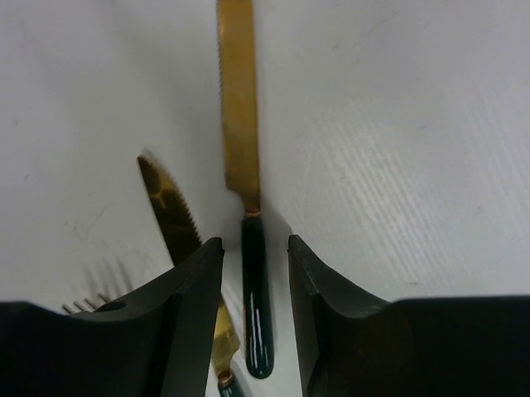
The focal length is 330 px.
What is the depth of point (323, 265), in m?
0.105
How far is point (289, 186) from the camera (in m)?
0.144
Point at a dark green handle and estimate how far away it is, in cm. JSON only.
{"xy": [258, 322], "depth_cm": 15.3}
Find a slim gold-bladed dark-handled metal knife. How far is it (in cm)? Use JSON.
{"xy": [234, 12], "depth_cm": 12.7}
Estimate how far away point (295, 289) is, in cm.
11.1
